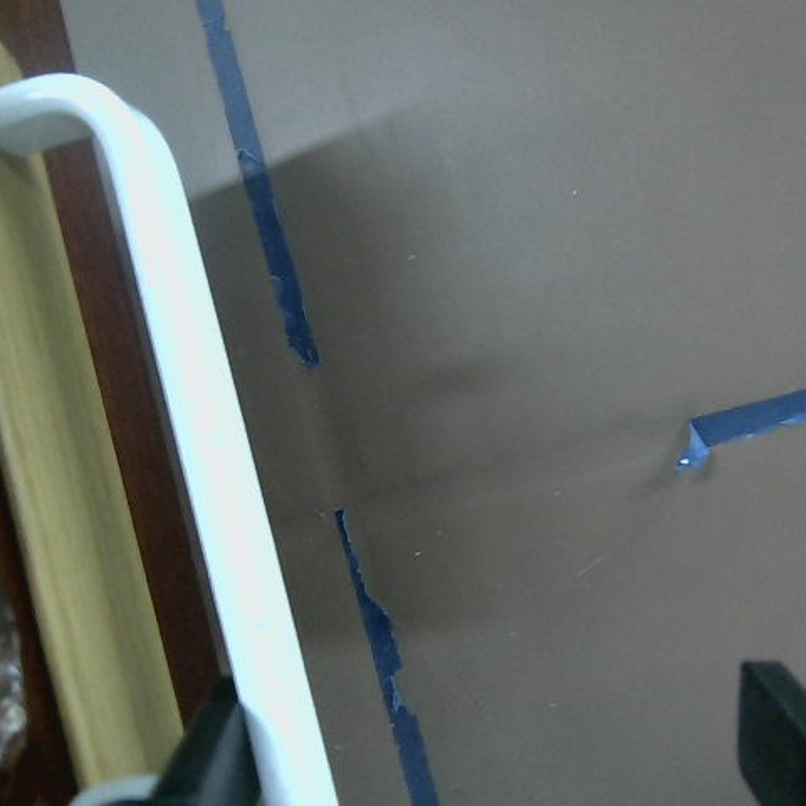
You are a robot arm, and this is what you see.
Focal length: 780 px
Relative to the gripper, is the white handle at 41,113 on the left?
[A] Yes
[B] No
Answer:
[A] Yes
